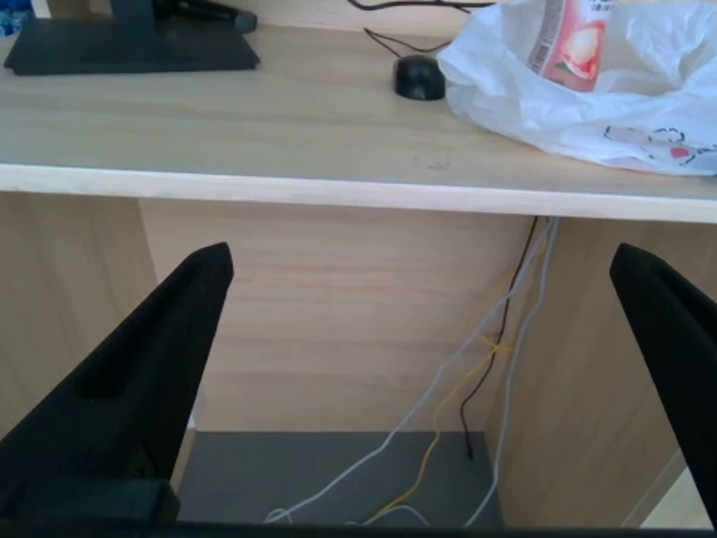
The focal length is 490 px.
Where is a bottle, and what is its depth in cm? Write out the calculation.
Location: (566, 51)
Edges: (540, 32), (601, 47)
Size in the image = √((601 - 540)² + (47 - 32)²) = 63 px
True size ≈ 5.5 cm
Distance from the camera = focal length × true size / size in the image = 490 × 5.5 / 63 = 42.8 cm
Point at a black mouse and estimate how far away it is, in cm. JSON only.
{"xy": [417, 75], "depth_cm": 48.0}
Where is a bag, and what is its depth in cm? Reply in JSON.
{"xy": [710, 120], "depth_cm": 35.9}
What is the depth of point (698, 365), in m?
0.094
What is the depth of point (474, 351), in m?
1.079
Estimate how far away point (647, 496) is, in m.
0.623
